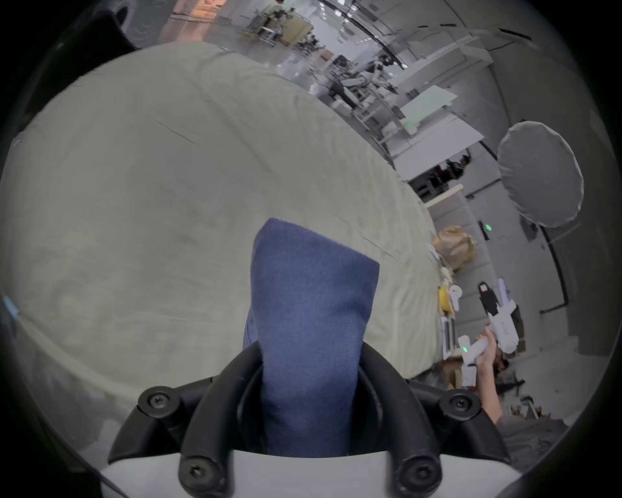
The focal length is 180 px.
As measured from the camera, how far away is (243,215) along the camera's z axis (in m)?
0.266

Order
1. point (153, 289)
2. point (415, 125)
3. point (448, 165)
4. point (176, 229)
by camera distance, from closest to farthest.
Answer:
point (153, 289) → point (176, 229) → point (415, 125) → point (448, 165)

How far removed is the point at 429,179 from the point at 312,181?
4191 mm

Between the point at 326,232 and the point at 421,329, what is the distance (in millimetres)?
495

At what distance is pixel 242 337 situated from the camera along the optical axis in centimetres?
20.1

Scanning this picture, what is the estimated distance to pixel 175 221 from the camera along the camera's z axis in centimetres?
19.4

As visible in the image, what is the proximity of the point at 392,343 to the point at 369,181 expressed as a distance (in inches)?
22.37

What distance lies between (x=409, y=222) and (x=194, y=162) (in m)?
0.873

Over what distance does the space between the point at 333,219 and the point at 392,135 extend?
4.598 meters

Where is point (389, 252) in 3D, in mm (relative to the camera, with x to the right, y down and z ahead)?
(244, 7, 540)

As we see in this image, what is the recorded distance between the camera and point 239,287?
22.5 cm

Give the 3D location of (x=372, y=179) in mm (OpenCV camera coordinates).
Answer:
(246, -285, 689)

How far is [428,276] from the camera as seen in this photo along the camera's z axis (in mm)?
746

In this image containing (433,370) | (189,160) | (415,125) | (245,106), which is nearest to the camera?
(189,160)

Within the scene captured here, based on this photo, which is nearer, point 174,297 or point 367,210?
point 174,297

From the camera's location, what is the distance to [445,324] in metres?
0.722

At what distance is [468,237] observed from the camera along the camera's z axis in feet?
2.813

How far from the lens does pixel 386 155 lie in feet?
10.928

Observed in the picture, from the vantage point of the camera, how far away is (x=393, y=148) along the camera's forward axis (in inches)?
135.18

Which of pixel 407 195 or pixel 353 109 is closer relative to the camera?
pixel 407 195

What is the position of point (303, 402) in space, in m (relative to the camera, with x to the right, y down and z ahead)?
(-0.003, 0.064, 0.060)

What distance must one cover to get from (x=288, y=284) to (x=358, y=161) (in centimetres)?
73.0

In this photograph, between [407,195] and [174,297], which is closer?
[174,297]
